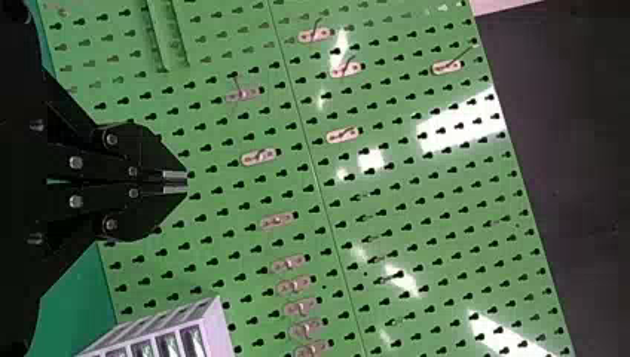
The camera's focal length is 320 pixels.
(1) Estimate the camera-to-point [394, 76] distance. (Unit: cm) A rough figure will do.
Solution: Roughly 77 cm
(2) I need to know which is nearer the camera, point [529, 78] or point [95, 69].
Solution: Point [95, 69]
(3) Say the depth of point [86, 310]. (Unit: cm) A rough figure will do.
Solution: Roughly 60 cm
